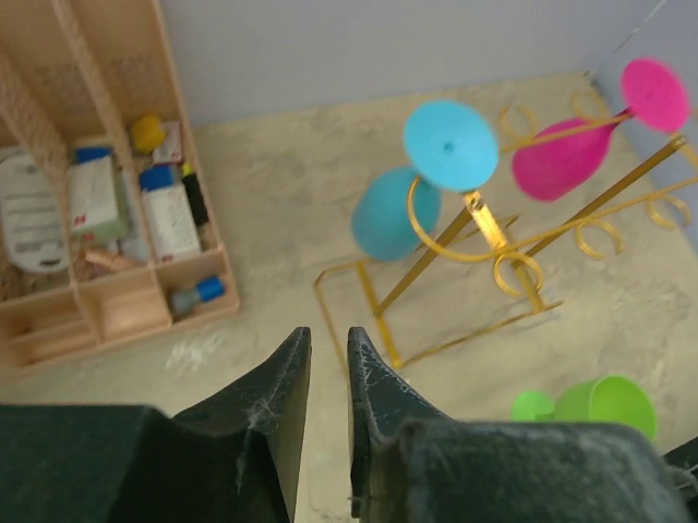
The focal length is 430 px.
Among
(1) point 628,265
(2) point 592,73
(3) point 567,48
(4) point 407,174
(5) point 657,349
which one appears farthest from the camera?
(2) point 592,73

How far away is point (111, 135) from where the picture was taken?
18.61 inches

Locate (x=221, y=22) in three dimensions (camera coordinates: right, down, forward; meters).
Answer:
(-0.165, -0.303, 0.524)

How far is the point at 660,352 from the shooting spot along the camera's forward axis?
0.694 m

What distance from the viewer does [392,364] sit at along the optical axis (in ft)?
1.946

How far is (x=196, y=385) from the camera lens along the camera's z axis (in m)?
0.531

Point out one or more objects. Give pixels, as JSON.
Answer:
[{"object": "green glass", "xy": [605, 409]}]

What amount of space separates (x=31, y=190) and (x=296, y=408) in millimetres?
610

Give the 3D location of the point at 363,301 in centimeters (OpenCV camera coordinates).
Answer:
(1.3, 5.2, 61.7)

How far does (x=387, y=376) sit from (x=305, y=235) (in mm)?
545

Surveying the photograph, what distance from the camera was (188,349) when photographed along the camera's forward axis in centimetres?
54.4

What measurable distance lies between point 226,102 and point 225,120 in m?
0.032

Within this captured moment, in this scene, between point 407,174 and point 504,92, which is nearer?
point 407,174

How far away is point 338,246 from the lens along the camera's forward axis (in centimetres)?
63.9

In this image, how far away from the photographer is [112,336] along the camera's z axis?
19.93 inches

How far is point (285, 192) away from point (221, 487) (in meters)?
0.620

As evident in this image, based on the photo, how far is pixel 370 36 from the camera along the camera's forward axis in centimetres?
62.4

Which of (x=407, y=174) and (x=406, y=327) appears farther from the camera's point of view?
(x=406, y=327)
